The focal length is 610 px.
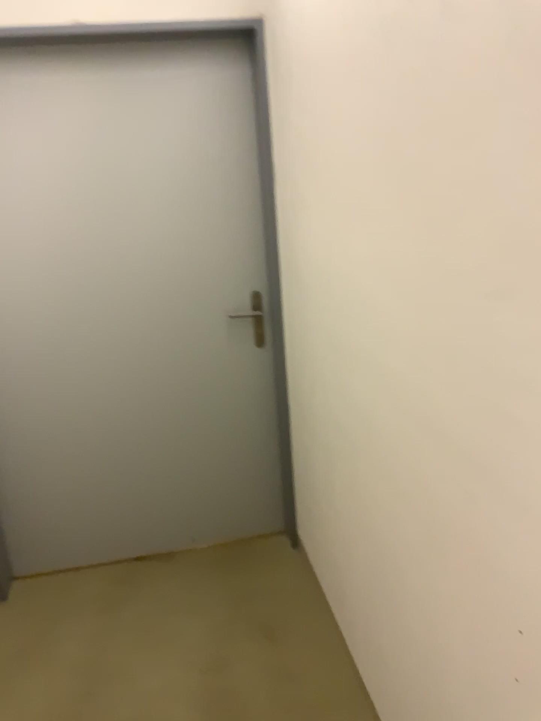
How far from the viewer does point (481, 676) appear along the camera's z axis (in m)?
1.02

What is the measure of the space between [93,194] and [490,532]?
178 cm

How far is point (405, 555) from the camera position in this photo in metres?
1.32

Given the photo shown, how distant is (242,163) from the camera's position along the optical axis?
7.40 feet

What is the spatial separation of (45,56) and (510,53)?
176cm

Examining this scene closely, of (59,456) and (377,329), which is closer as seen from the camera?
(377,329)

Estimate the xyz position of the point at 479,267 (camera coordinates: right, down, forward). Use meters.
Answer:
(0.31, -0.12, 0.88)

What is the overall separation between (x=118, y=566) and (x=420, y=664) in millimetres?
1553

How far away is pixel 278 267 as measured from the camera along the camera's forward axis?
86.7 inches

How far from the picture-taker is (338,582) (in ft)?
6.36

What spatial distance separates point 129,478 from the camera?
2479mm

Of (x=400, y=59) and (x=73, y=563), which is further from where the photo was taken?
(x=73, y=563)

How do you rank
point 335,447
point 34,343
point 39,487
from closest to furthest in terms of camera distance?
point 335,447 < point 34,343 < point 39,487

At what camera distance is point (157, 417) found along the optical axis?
7.98 ft

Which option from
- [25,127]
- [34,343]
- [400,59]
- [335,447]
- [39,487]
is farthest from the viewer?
[39,487]

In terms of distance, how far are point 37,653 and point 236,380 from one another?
120 cm

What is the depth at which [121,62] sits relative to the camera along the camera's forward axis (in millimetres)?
2070

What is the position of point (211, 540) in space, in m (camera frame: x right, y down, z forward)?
(-0.25, 0.81, 2.61)

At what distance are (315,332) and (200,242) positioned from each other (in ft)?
2.25

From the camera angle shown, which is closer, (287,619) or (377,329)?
(377,329)

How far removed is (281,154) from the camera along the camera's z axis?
2.00m

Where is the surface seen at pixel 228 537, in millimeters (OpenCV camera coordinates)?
(-177, 802, 2619)

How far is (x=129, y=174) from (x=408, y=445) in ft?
4.87
